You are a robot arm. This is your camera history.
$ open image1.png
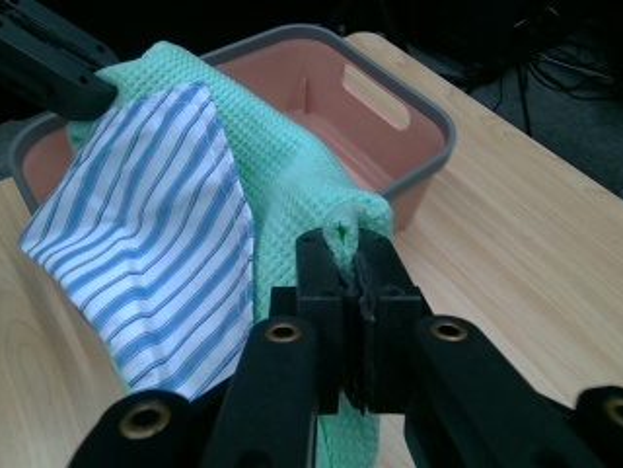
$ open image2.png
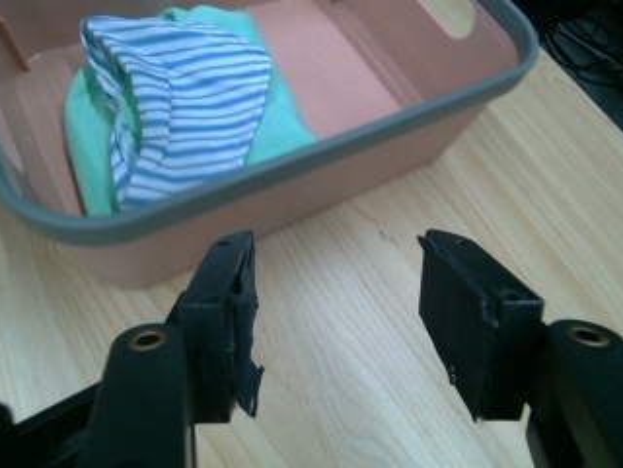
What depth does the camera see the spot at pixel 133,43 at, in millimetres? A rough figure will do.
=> approx. 240 millimeters
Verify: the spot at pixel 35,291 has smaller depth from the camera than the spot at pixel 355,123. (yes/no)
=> yes
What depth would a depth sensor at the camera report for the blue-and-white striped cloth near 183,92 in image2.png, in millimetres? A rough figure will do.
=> approx. 245 millimeters
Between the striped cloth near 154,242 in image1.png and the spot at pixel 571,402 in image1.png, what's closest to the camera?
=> the striped cloth near 154,242 in image1.png
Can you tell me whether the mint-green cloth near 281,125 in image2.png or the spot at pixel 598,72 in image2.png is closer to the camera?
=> the mint-green cloth near 281,125 in image2.png
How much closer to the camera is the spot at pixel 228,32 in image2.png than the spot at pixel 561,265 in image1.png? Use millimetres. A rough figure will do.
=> 75 millimeters
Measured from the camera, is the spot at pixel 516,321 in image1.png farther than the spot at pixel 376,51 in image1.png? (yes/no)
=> no
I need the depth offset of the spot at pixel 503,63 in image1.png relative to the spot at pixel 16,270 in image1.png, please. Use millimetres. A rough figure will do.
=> approx. 1183 millimeters
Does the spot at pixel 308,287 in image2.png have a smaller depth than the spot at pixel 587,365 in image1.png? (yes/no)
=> yes
